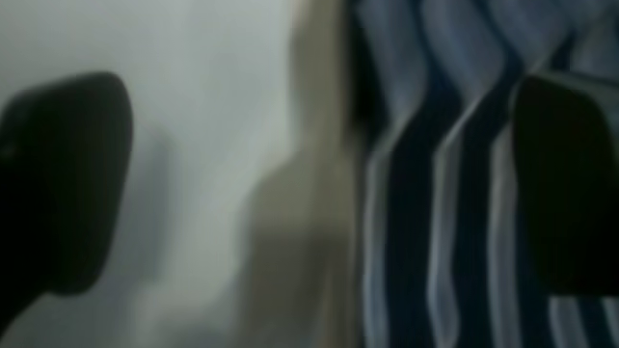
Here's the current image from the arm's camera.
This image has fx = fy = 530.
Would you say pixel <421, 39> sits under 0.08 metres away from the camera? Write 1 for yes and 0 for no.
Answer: 0
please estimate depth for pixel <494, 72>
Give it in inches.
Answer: roughly 7.1 inches
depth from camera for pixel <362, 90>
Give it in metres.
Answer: roughly 0.171 metres
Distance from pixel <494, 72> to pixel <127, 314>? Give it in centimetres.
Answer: roughly 14.5 centimetres
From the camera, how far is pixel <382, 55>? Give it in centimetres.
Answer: roughly 17.1 centimetres
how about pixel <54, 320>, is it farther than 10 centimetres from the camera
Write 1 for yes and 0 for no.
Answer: 1
